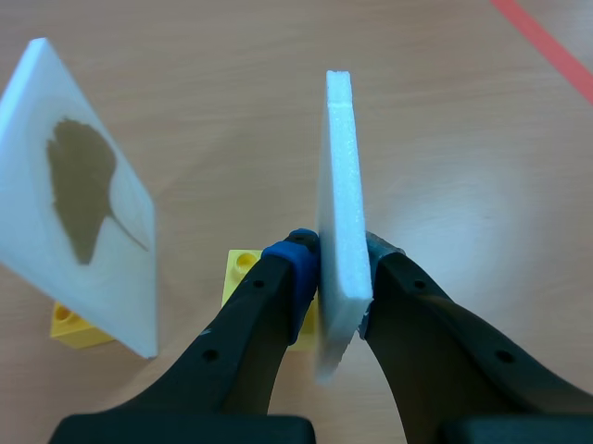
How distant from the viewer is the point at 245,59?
0.287 m

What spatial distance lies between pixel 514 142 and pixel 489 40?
118 millimetres

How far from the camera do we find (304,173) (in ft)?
0.721

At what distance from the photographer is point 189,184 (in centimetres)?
21.9

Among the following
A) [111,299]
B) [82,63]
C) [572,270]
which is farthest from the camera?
[82,63]

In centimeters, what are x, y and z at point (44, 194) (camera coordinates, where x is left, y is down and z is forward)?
(7.4, -1.0, 10.5)

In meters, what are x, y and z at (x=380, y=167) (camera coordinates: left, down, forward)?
(-0.049, -0.037, 0.220)

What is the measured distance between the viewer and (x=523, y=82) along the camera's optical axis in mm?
259

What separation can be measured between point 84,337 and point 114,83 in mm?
204

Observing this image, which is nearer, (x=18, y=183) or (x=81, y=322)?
(x=18, y=183)

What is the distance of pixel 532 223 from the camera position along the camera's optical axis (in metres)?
0.194

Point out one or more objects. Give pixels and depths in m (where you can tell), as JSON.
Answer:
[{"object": "fan-shaped brown leaf", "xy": [85, 194], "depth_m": 0.130}, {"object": "white leaf card", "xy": [341, 203], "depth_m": 0.097}, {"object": "yellow brick", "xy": [242, 270]}]

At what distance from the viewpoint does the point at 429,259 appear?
0.185 meters

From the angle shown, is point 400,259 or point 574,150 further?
point 574,150

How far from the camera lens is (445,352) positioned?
0.274ft

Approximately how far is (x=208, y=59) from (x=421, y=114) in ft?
0.560

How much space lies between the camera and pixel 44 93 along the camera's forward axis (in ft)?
0.382

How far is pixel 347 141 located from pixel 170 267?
12.4 cm
